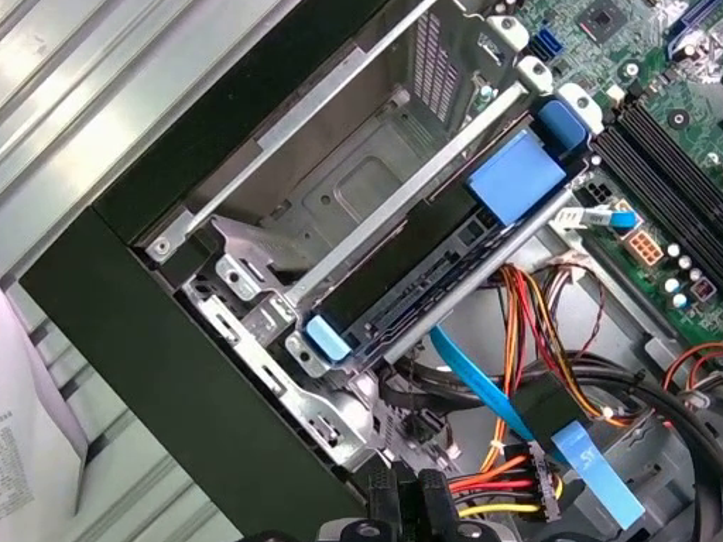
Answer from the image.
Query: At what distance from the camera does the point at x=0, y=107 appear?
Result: 36.6 cm
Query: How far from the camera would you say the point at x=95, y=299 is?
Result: 18.0 cm
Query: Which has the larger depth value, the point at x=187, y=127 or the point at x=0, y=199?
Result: The point at x=0, y=199
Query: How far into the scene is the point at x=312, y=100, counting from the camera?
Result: 17.9 cm
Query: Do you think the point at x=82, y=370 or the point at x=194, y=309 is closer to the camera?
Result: The point at x=194, y=309
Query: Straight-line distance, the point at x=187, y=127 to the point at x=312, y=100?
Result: 4.0 cm
